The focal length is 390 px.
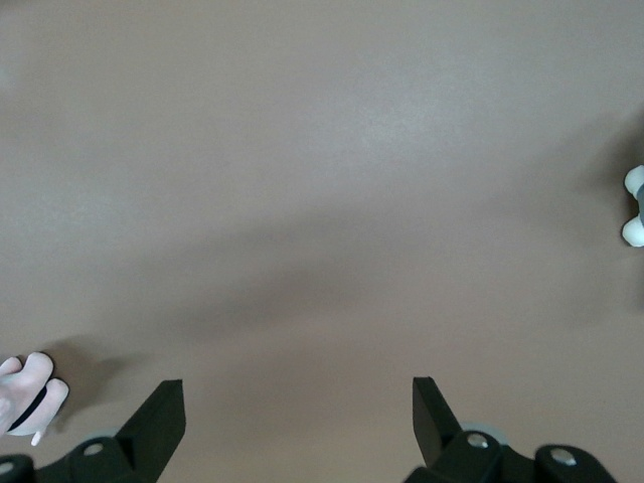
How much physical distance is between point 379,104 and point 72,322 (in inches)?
22.59

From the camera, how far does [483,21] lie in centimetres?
50.5

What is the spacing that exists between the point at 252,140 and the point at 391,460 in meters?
0.55

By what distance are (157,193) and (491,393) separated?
59.2 cm

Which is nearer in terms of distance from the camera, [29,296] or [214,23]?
[214,23]

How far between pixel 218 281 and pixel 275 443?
287 millimetres

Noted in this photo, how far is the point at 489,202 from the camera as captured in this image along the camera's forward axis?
0.55 meters

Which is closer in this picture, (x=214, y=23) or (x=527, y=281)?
(x=214, y=23)

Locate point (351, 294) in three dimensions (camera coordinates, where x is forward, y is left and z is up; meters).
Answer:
(0.583, -0.041, -0.076)

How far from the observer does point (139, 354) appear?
2.021 feet

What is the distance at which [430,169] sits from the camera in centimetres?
54.4

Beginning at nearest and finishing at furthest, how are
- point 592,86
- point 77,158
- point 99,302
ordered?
point 592,86 → point 77,158 → point 99,302

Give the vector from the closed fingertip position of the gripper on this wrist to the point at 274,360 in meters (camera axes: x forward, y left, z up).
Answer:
(0.445, 0.068, -0.124)

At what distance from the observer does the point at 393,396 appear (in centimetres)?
61.2

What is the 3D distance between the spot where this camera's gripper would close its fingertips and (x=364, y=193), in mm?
417

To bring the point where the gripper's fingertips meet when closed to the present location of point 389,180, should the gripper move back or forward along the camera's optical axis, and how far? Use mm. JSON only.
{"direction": "forward", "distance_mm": 385}

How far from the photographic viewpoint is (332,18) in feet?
1.68

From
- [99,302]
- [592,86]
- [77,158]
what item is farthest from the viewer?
[99,302]

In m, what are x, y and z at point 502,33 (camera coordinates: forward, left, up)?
(0.507, -0.234, 0.275)

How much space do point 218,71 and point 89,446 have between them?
0.52 m

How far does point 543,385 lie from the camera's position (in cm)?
59.8

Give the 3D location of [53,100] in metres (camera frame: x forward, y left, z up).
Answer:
(0.546, 0.383, 0.203)

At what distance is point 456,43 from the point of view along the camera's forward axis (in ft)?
1.68

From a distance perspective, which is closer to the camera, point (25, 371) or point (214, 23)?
point (214, 23)

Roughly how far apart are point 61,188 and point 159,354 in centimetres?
29.0

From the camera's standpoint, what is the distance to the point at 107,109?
21.49 inches

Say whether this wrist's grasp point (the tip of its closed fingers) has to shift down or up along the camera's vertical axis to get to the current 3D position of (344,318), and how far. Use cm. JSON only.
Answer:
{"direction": "down", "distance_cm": 5.4}
